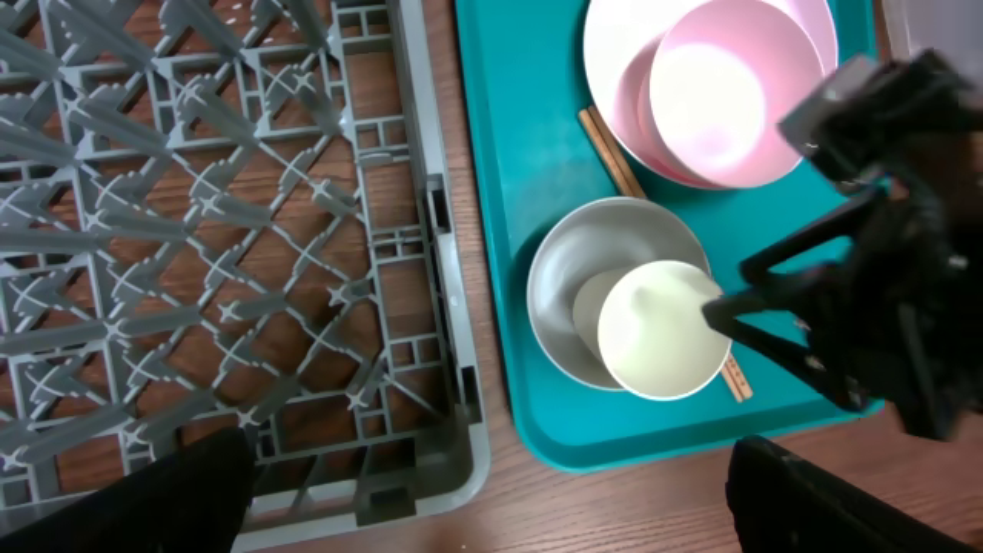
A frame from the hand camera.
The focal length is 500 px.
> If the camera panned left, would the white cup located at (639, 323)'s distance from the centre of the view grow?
Yes
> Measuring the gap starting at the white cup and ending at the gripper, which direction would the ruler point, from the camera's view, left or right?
Left
